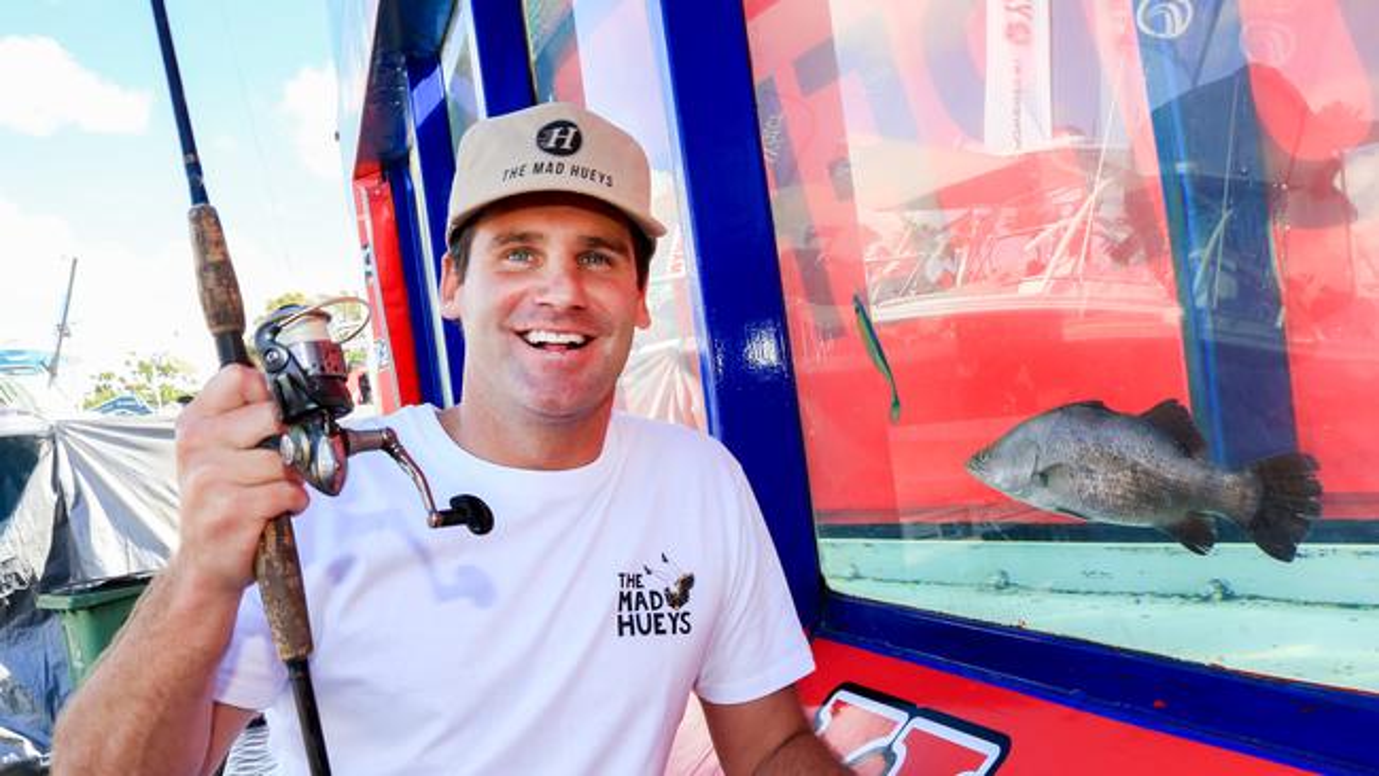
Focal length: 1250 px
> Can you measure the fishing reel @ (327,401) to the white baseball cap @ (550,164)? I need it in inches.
14.4 in
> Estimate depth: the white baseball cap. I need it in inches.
43.4 in
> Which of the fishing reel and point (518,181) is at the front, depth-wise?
The fishing reel
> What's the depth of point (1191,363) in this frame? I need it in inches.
39.3 in
